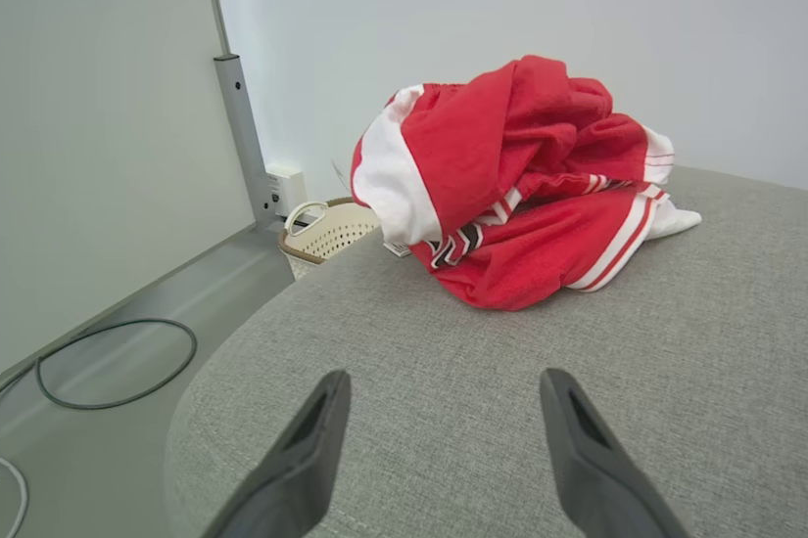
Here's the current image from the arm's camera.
Prompt: Can the hand, opened 70 millimetres, get around the garment? Reply YES or NO.
Response: NO

